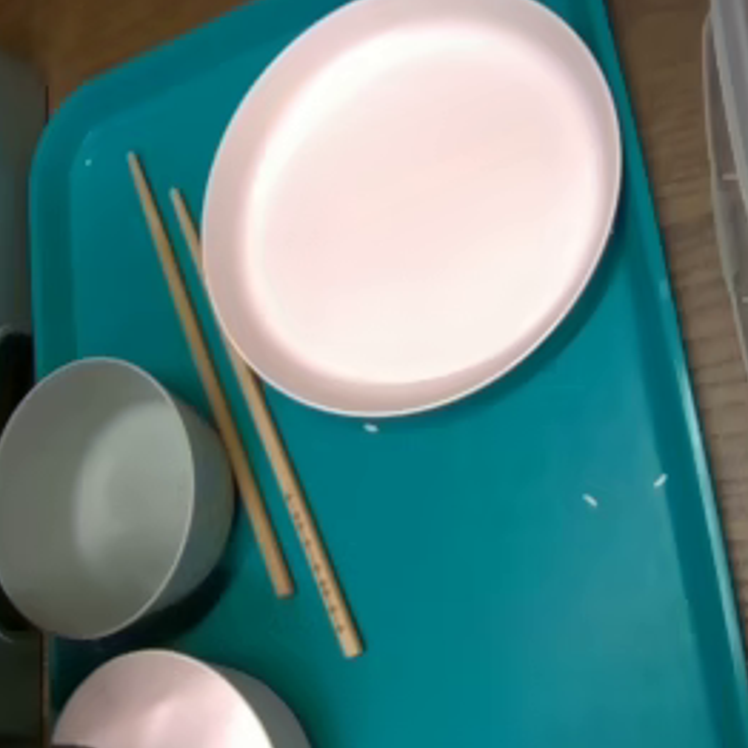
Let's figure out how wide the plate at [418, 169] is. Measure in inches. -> approx. 7.3 inches
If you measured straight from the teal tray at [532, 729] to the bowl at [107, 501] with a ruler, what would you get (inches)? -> approx. 8.9 inches
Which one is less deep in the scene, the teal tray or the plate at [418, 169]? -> the teal tray
